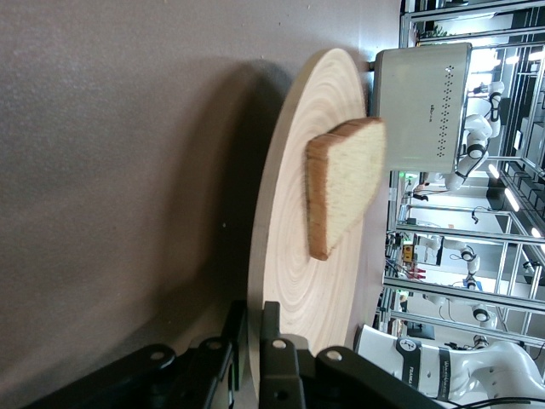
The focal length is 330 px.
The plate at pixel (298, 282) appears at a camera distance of 285 millimetres.
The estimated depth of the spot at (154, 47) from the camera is 139 millimetres.
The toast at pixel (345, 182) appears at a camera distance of 301 millimetres.
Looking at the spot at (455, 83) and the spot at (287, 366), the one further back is the spot at (455, 83).
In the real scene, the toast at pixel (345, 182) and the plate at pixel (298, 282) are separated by 99 millimetres, point to point.
